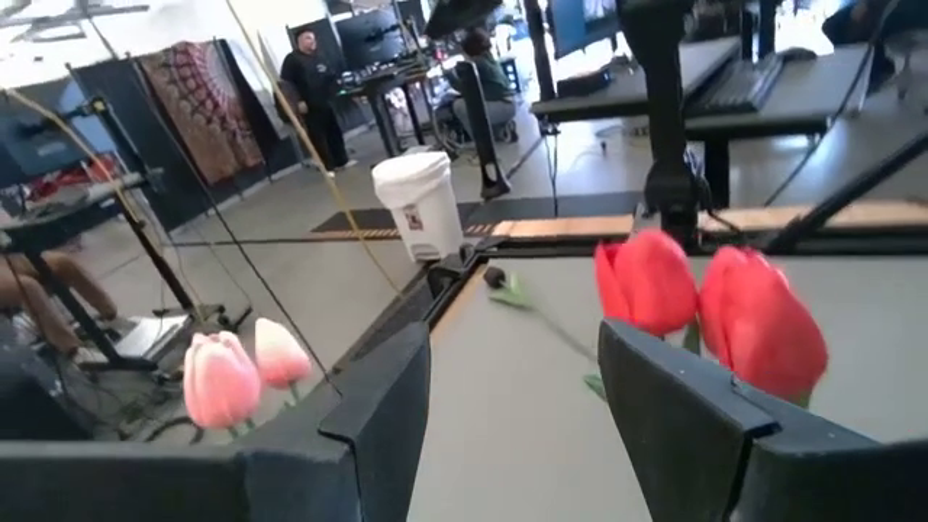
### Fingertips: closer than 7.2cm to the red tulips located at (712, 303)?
nope

